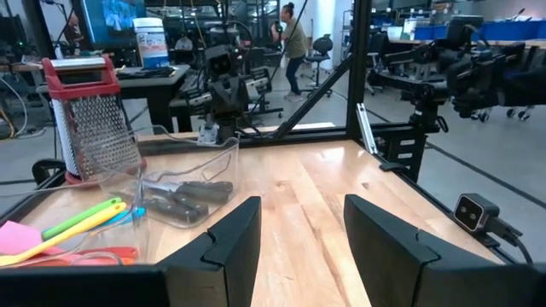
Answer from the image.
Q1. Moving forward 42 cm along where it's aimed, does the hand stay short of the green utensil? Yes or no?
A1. no

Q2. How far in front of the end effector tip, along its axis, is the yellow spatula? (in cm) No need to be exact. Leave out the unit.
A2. 22

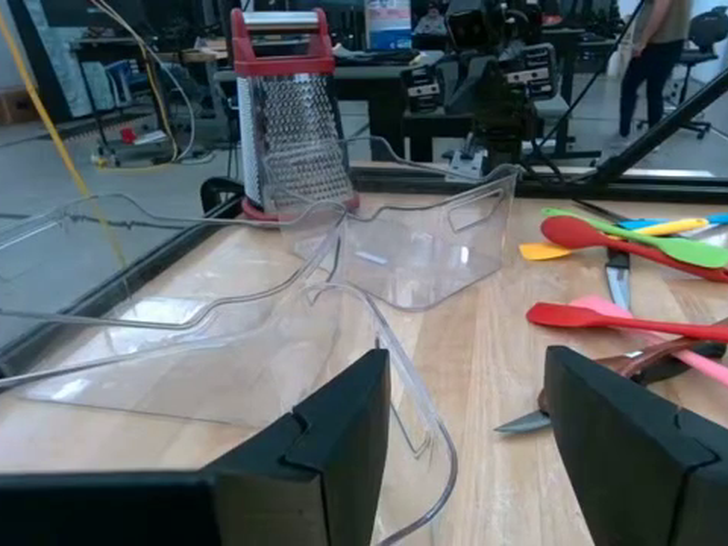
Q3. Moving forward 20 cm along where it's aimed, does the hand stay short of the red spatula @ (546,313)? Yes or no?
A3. yes

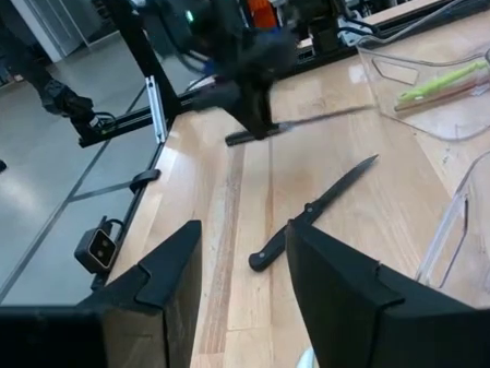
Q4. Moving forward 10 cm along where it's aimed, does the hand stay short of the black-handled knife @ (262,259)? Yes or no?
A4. yes

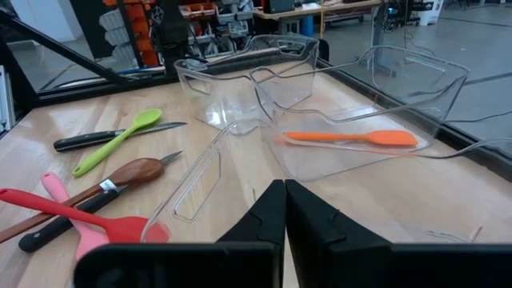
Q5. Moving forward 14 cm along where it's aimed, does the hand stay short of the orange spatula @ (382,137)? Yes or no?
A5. yes

